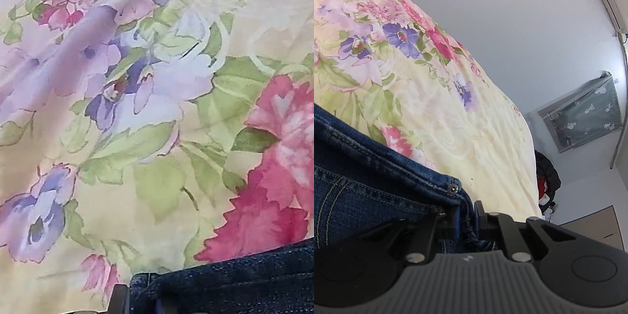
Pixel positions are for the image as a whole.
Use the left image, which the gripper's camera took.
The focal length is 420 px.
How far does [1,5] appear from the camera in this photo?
425mm

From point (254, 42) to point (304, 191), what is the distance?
0.352ft

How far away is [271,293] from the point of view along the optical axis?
161 mm

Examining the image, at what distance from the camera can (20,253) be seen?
0.829 ft

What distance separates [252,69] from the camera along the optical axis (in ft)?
0.80

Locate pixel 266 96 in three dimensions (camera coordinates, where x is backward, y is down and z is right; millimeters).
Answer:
(-229, -34, 60)

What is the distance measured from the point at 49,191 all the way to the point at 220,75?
13.0 cm

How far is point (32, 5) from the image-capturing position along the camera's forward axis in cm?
39.7

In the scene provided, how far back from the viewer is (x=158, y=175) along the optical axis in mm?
239

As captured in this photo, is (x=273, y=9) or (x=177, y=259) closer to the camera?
(x=177, y=259)

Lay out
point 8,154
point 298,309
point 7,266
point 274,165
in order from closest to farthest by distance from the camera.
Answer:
point 298,309 → point 274,165 → point 7,266 → point 8,154

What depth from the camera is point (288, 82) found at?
22.4 cm

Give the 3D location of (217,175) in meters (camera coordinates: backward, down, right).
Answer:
(-0.222, 0.010, 0.032)

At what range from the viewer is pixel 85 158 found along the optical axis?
0.27 metres

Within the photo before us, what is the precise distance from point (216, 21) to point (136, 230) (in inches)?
5.98

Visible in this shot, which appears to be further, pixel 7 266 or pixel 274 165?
pixel 7 266

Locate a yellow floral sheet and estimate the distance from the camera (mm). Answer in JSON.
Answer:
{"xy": [257, 17], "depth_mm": 263}

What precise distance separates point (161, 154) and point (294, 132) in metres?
0.08
